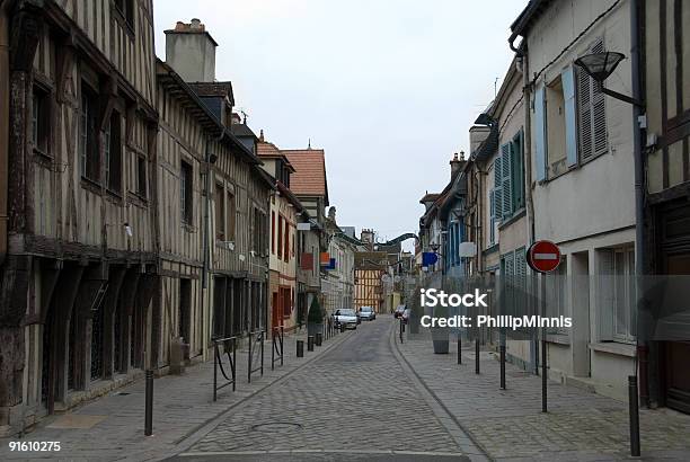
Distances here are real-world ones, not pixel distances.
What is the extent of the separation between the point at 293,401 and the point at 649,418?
17.6 feet

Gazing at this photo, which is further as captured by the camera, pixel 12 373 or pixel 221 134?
pixel 221 134

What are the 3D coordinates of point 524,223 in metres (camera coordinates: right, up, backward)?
(4.03, 0.16, -17.39)

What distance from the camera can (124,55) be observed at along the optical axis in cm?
1295

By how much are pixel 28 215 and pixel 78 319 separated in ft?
9.28

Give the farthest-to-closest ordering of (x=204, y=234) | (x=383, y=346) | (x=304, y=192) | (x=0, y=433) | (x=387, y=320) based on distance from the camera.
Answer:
(x=387, y=320) > (x=304, y=192) > (x=383, y=346) > (x=204, y=234) > (x=0, y=433)

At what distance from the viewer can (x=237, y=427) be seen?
9.87m

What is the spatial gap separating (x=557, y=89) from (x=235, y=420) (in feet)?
28.7

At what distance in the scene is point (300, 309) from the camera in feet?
133

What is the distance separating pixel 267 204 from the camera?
2938cm

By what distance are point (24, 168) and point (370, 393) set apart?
280 inches

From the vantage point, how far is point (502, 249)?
20922 mm

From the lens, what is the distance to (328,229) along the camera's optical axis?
52.2 metres

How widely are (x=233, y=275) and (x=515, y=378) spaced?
375 inches

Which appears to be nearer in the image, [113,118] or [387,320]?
[113,118]

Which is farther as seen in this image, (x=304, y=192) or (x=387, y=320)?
(x=387, y=320)

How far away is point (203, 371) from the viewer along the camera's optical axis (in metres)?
17.0

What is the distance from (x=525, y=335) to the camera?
17.3 metres

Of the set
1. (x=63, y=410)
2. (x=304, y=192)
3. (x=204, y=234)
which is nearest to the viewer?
(x=63, y=410)

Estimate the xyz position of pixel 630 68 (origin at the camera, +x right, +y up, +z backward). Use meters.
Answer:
(4.02, 2.29, -10.91)

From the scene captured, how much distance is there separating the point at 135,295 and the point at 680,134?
31.4 feet

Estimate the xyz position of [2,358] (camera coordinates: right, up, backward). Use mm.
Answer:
(-3824, -1430, -8672)

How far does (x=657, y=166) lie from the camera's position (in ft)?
33.5
